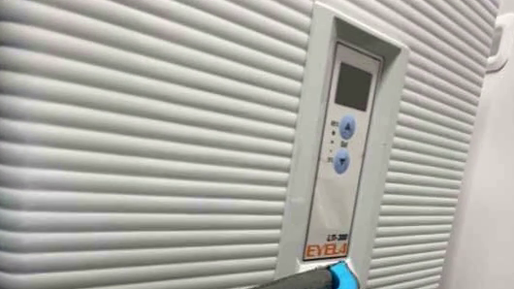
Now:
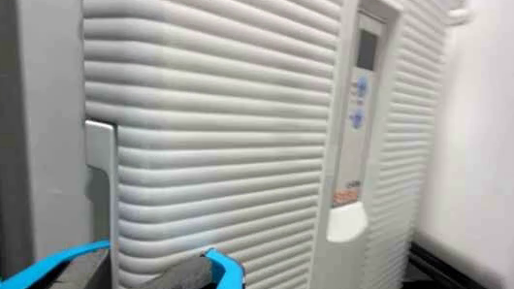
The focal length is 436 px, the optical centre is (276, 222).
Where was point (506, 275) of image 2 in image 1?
out of view
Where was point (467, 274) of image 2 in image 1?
out of view
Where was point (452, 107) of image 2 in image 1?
[483, 162]
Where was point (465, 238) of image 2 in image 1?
out of view
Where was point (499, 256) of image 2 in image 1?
out of view
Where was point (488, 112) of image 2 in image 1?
out of view
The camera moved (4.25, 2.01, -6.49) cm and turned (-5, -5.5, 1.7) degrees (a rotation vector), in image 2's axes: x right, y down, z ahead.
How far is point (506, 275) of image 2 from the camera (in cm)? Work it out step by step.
Match in image 1: out of view, so can't triangulate
Depth by eye ~ 36.2 cm
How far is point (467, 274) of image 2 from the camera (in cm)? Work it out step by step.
Match in image 1: out of view, so can't triangulate
Depth by eye ~ 40.6 cm
